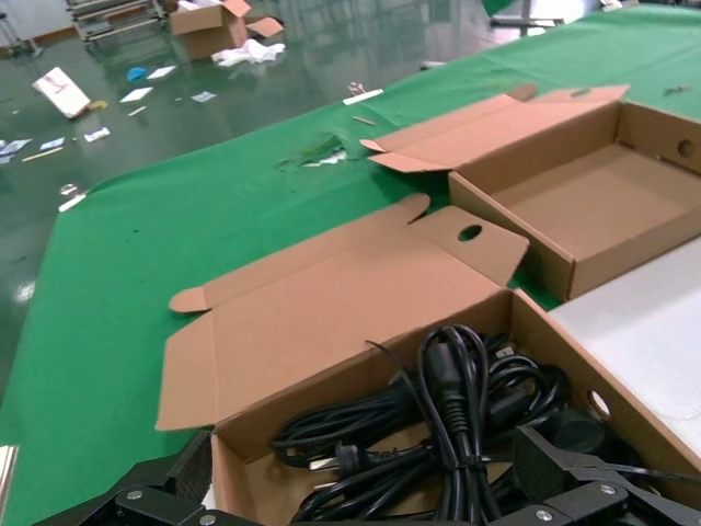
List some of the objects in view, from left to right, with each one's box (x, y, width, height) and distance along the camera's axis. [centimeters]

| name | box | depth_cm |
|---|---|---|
| white paper sheet | [119, 87, 34, 16] | 375.8 |
| blue plastic object | [127, 67, 20, 15] | 425.2 |
| open brown cardboard box | [157, 195, 544, 331] | 36.3 |
| open brown cardboard box | [170, 0, 113, 60] | 396.7 |
| white crumpled plastic bag | [211, 39, 74, 28] | 383.4 |
| open brown cardboard box | [361, 87, 340, 213] | 47.9 |

